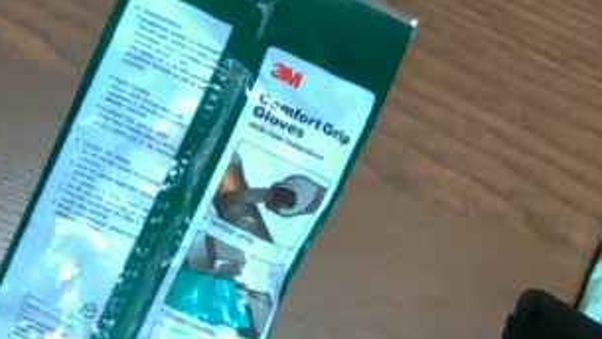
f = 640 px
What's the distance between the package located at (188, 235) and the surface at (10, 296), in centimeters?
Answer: 9.0 cm.
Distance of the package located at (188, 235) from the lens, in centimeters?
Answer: 30.6 cm.
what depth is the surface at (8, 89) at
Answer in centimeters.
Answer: 29.6 cm.
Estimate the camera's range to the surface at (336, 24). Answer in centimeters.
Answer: 31.2 cm.
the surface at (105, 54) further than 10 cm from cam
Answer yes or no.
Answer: Yes.
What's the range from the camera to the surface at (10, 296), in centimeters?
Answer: 30.2 cm.
